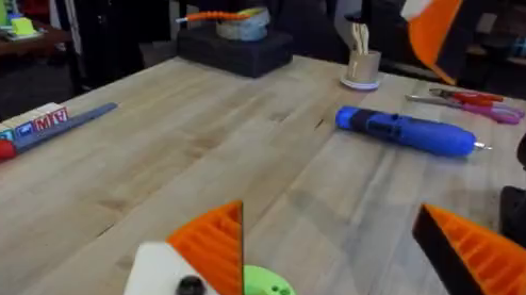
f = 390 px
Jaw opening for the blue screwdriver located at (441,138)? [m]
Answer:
Maybe 0.04 meters.
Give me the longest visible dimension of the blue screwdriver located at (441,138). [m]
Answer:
My estimate is 0.25 meters.
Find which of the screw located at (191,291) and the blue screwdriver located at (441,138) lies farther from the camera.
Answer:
That would be the blue screwdriver.
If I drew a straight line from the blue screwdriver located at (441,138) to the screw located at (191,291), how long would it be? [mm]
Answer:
The distance is about 567 millimeters.
